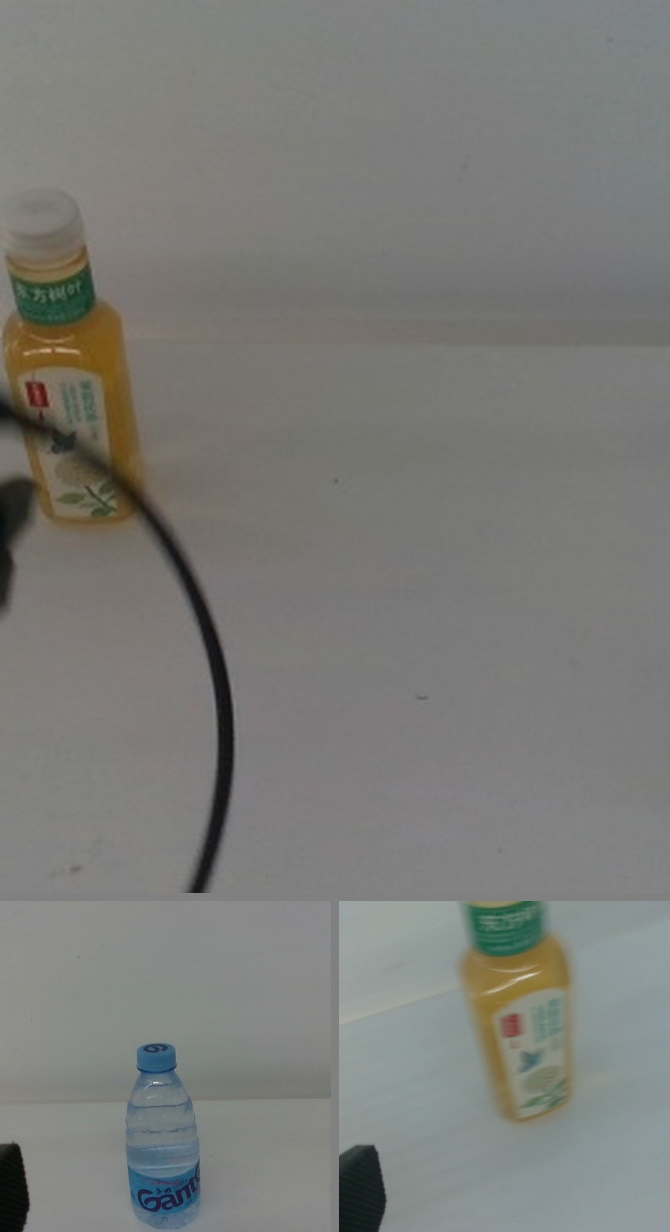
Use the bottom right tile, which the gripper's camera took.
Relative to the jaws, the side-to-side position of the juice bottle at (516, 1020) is 9 mm to the left.
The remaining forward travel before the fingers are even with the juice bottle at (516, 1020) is 130 mm.
